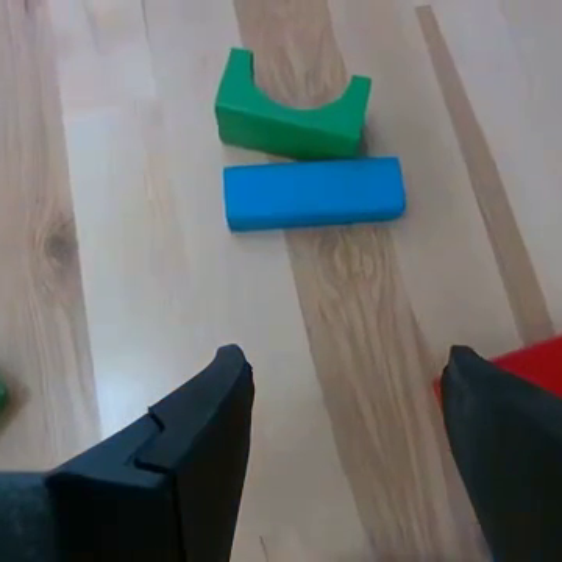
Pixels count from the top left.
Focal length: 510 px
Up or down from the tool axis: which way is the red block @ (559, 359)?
Down.
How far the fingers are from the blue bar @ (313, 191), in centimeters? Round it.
12 centimeters.
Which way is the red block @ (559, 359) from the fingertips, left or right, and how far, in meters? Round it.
Right by 0.09 meters.
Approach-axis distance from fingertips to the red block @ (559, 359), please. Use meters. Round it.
0.08 meters.
